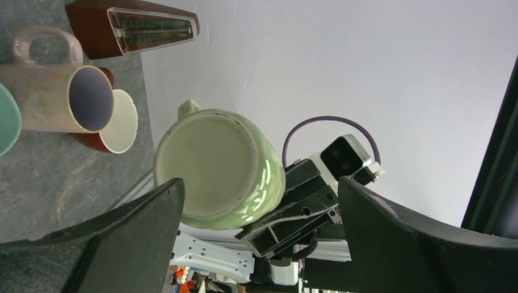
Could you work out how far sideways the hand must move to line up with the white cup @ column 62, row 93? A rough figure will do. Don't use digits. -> Twenty-three centimetres left
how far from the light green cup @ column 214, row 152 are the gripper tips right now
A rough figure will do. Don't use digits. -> Four centimetres
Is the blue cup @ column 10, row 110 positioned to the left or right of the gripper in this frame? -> Left
